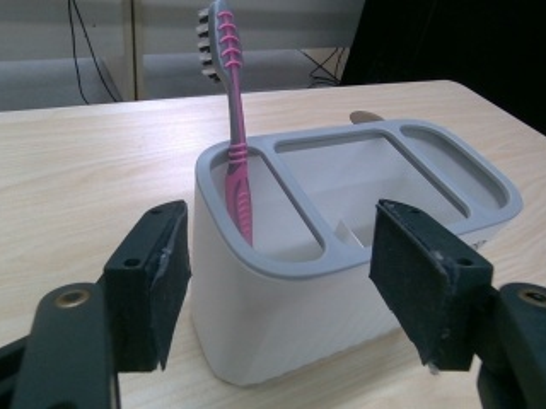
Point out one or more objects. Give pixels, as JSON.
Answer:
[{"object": "pink toothbrush", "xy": [232, 137]}]

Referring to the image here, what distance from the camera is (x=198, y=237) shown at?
16.5cm

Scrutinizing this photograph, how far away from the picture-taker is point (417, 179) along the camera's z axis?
0.198m

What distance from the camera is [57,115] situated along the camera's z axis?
13.24 inches

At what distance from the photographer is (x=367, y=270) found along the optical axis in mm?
139

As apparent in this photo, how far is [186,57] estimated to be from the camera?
173.7cm

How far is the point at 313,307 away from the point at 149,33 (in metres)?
1.435

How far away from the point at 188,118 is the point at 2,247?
210 mm

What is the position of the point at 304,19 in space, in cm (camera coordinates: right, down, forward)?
(13.5, -81.1, 162.8)

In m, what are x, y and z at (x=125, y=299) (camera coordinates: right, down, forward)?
(-0.028, 0.018, 0.068)

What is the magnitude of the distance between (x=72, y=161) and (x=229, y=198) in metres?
0.202

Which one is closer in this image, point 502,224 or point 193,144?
point 502,224

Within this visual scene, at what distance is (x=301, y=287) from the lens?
12.6 cm

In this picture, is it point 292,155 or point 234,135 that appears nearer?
point 234,135

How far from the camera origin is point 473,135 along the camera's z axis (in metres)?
0.480

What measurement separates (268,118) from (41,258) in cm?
26.6

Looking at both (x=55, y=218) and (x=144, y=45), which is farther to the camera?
(x=144, y=45)

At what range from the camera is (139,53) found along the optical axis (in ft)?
4.404
